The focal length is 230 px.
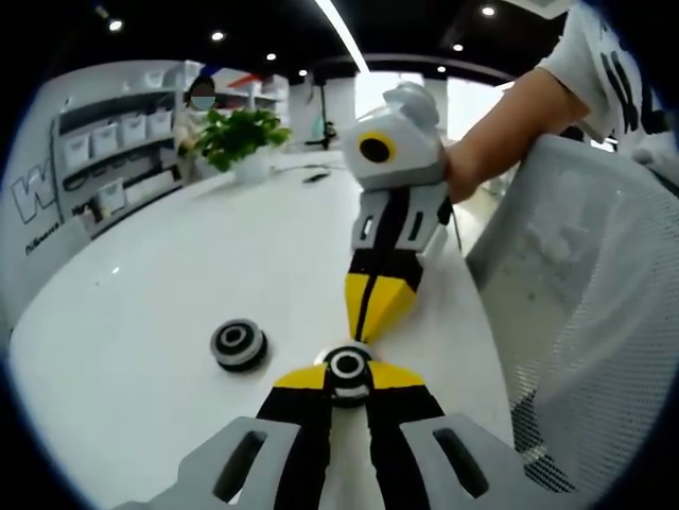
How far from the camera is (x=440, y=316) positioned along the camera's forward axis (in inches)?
6.99

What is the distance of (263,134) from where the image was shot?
0.659 metres

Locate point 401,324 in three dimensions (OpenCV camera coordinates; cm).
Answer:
(4.6, 5.1, 17.3)

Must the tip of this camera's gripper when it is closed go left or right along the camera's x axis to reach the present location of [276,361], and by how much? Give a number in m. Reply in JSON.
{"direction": "left", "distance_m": 0.053}

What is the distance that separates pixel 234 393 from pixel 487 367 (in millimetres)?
180

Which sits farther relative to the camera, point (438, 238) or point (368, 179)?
point (368, 179)

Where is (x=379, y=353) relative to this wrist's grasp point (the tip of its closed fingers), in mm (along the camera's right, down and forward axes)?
(21, 8, 36)

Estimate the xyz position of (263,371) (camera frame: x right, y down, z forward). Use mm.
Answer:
(-58, 78, 139)

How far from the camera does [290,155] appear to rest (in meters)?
1.520

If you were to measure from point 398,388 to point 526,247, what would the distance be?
0.207 m

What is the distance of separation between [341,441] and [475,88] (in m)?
5.515

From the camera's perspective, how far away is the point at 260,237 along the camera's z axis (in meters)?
0.324

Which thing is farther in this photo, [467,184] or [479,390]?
[467,184]

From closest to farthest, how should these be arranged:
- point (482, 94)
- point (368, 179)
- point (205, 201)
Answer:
point (368, 179), point (205, 201), point (482, 94)

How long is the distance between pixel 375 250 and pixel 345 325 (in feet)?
0.210

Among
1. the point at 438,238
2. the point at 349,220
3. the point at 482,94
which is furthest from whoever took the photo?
the point at 482,94

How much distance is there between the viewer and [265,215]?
40.6 cm

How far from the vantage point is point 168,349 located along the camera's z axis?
0.144 metres

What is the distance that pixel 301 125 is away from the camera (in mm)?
4065

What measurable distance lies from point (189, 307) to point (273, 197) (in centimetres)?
38.8

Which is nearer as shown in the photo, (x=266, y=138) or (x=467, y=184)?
(x=467, y=184)

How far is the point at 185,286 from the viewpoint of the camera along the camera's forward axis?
22.3 centimetres

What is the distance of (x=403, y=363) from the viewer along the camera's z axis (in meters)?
0.142

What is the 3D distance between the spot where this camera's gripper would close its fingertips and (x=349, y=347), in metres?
0.020

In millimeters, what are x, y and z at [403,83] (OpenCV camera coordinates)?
(47, -143, 136)

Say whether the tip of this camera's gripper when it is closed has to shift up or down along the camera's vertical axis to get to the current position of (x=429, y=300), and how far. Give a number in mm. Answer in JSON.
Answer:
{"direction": "up", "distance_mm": 23}

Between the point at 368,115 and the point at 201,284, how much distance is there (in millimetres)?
246
